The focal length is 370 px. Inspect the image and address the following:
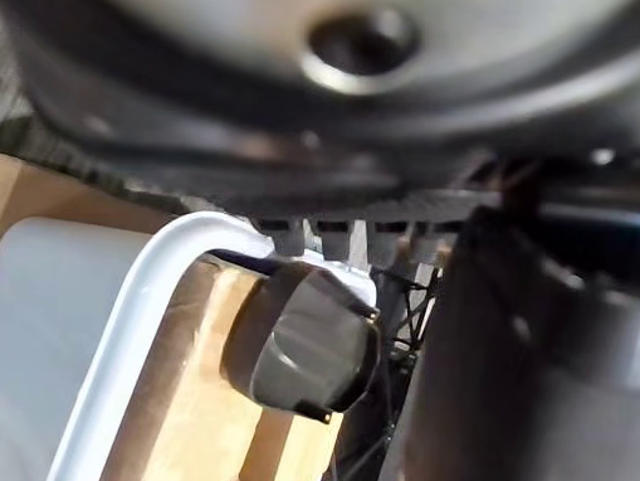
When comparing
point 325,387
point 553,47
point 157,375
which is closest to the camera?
point 553,47

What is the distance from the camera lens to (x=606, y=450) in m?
0.040

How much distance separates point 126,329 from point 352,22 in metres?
0.304

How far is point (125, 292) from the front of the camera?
0.954 ft

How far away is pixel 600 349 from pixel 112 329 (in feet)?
1.034

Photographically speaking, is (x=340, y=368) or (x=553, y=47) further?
(x=340, y=368)

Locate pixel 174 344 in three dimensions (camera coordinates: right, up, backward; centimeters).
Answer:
(-11.9, -8.7, -31.7)

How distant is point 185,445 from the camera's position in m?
0.338

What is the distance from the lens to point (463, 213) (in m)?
0.070

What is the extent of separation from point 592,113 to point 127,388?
1.095 feet

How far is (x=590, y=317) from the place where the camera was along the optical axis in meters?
0.039

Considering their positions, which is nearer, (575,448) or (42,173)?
(575,448)

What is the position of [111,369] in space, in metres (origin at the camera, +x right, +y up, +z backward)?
(-0.155, -0.098, -0.292)

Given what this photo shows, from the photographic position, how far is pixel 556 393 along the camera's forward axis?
42 millimetres

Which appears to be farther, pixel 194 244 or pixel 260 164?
pixel 194 244

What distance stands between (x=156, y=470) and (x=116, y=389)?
86mm

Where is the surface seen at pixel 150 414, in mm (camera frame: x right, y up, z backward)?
(-138, -144, -313)

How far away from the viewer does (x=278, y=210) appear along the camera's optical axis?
82mm

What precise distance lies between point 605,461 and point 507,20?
53mm

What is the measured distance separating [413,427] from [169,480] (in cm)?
35.2

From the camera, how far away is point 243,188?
0.215 ft

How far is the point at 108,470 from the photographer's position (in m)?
0.314

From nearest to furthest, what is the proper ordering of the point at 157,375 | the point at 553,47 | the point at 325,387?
1. the point at 553,47
2. the point at 157,375
3. the point at 325,387
